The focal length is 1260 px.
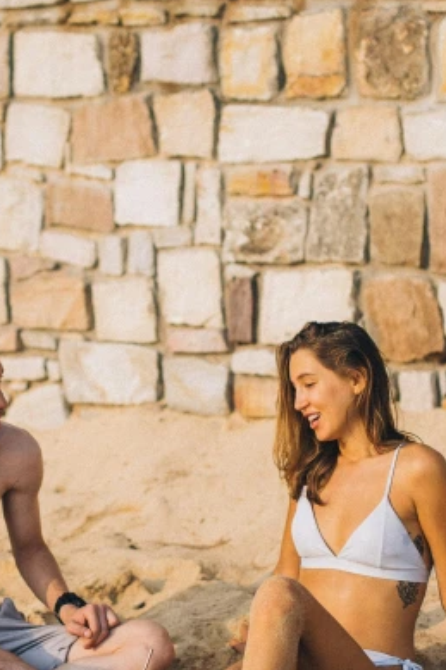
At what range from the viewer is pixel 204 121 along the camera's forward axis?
6.37 metres

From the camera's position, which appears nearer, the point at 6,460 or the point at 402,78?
the point at 6,460

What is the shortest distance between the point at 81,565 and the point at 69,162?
2.46 meters

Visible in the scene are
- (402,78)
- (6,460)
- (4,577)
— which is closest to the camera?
(6,460)

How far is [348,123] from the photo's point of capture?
6.13m

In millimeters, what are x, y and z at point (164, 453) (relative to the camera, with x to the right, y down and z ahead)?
(-283, 576, 6100)

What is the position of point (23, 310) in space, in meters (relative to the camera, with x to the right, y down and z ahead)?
(-1.06, -0.13, 6.66)

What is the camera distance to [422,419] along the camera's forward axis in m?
5.95

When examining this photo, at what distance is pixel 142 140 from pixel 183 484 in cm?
180

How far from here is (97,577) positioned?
477cm

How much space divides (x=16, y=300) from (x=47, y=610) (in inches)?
97.4

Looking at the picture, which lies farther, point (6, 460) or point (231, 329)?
point (231, 329)

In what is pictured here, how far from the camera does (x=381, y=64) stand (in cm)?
609

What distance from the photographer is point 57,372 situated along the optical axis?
6.64 m

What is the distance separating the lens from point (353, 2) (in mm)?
6164

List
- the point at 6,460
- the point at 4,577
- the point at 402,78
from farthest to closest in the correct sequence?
the point at 402,78 > the point at 4,577 > the point at 6,460

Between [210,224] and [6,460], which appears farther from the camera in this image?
[210,224]

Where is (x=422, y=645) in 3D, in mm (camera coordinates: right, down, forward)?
(649, 1004, 4059)

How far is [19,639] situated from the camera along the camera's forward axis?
3.75m

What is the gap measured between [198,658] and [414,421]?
7.49ft

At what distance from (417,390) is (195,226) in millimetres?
1369

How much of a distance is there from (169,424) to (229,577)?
1628 mm

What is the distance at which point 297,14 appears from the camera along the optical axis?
6.25 m
